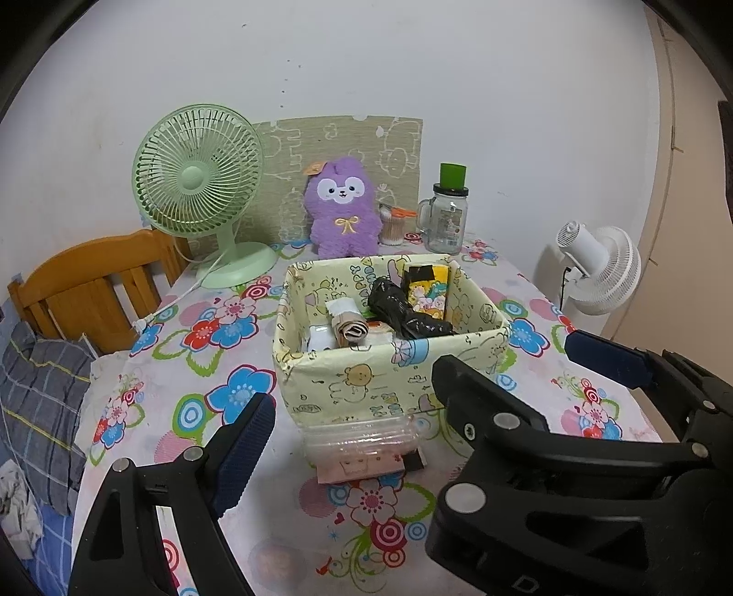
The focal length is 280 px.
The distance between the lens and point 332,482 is 0.205 m.
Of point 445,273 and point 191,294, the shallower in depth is point 445,273.
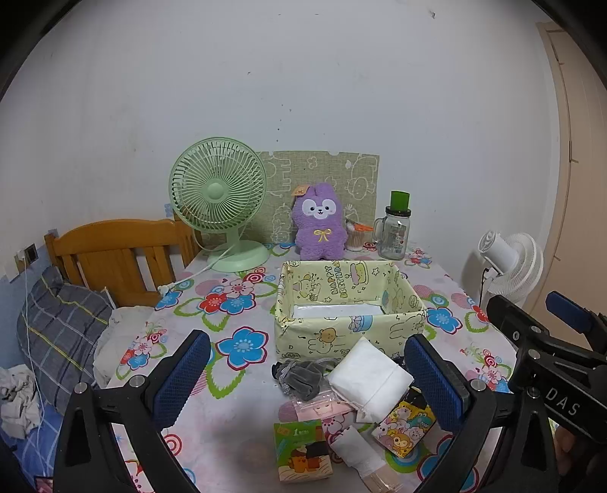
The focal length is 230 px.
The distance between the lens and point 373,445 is 0.200 m.
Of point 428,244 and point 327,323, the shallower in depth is point 327,323.
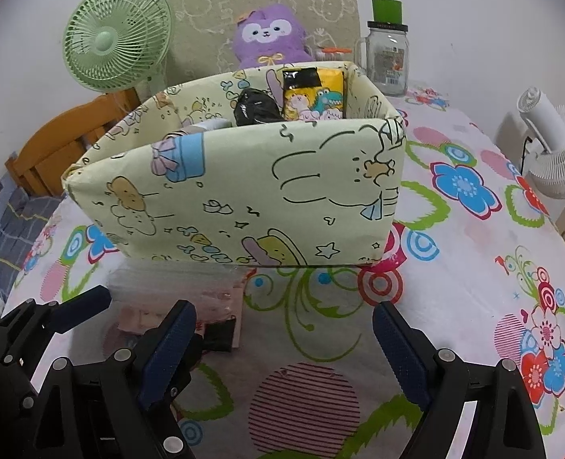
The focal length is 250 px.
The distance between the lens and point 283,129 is 0.087 m.
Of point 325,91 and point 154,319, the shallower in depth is point 154,319.
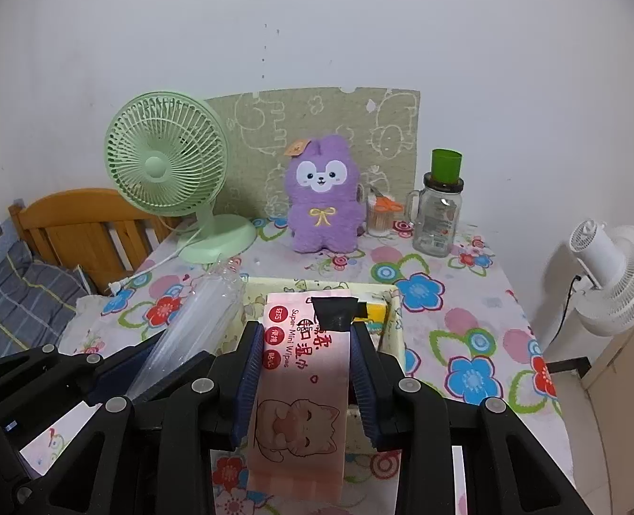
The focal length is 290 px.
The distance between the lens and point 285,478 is 0.092 m.
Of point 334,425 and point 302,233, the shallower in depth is point 334,425.
